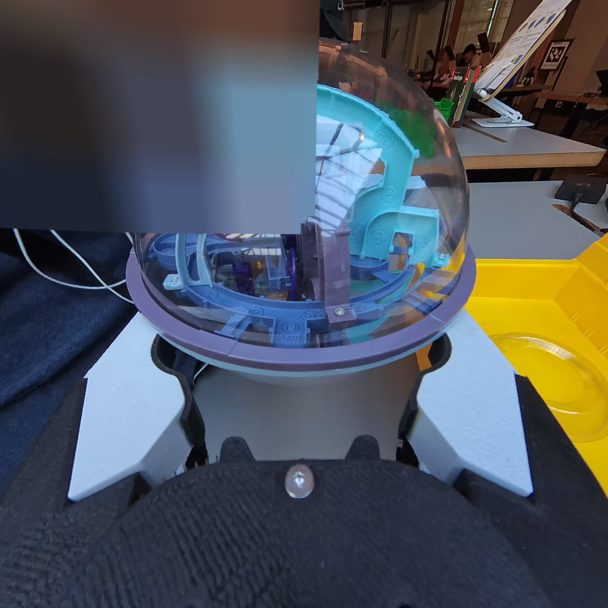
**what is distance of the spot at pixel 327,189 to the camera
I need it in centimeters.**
8.5 centimeters.

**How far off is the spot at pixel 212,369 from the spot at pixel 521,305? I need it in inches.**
15.1 inches.

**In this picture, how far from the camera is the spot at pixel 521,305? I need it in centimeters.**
32.2 centimeters.

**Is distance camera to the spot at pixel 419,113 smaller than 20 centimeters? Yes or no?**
Yes.

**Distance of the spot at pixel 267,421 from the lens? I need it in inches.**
9.2 inches.

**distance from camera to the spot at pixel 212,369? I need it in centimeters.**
28.2 centimeters.

